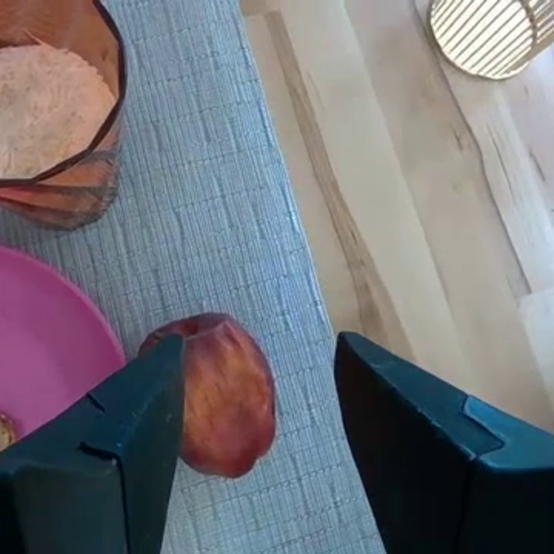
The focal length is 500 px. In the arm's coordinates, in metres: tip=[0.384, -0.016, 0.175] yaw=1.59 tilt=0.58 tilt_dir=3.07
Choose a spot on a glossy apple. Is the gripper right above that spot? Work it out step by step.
Glossy apple: at (225, 391)
Where the gripper would land: (232, 378)
Offset right in the image ≈ -0.003 m
Offset up in the image ≈ -0.006 m
Image right, in the arm's axes = (cos(yaw), sin(yaw)) = (cos(1.59), sin(1.59)) = (-0.019, 1.000)
Image up, in the arm's axes = (-sin(yaw), cos(yaw)) = (-1.000, -0.019)
Move = offset right * image right + offset up * image up = -0.003 * (-0.019, 1.000) + (-0.006) * (-1.000, -0.019) = (0.006, -0.003) m
Goal = tip + move = (0.384, -0.016) + (0.006, -0.003) = (0.390, -0.019) m
Distance to move = sqrt(0.006^2 + (-0.003)^2) = 0.007 m
Lined up (within 0.02 m)? 0.007 < 0.02, so yes
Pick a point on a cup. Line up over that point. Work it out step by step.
Cup: at (30, 114)
Where the gripper would land: (232, 378)
Offset right in the image ≈ -0.090 m
Offset up in the image ≈ 0.110 m
Image right, in the arm's axes = (cos(yaw), sin(yaw)) = (cos(1.59), sin(1.59)) = (-0.019, 1.000)
Image up, in the arm's axes = (-sin(yaw), cos(yaw)) = (-1.000, -0.019)
Move = offset right * image right + offset up * image up = -0.090 * (-0.019, 1.000) + 0.110 * (-1.000, -0.019) = (-0.108, -0.092) m
Goal = tip + move = (0.384, -0.016) + (-0.108, -0.092) = (0.276, -0.108) m
Distance to move = sqrt((-0.108)^2 + (-0.092)^2) = 0.142 m
Lined up before the move (within 0.02 m)? 0.142 >= 0.02, so no
